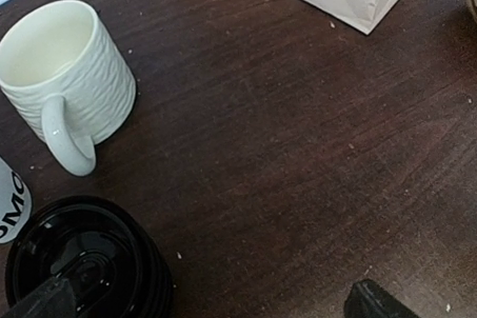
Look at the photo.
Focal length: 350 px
(1) If this image were projected onto a see-through screen, is the cup on the left or right for viewers on the projector's side?
[A] right [B] left
Solution: B
(2) Does a band rising from the image's bottom edge touch the black lid before it touches the cup?
[A] no [B] yes
Solution: B
(3) Hit the cup from its right side, as seen in the image: would it move toward the picture's middle?
[A] no [B] yes
Solution: A
